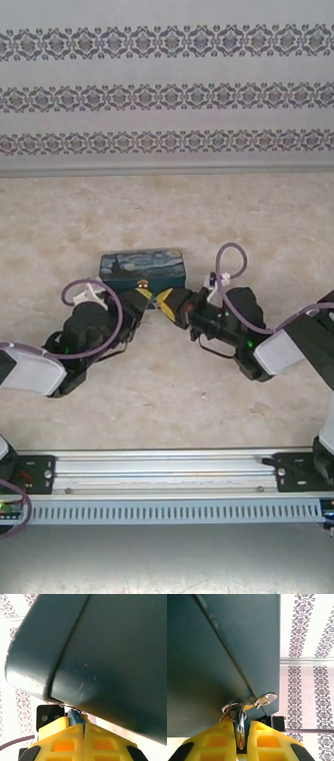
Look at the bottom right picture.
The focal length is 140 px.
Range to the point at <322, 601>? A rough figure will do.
50 centimetres
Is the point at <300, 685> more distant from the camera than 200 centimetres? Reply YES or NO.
NO
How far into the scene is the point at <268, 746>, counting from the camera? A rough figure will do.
7 centimetres
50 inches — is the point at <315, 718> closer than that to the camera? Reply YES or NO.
YES
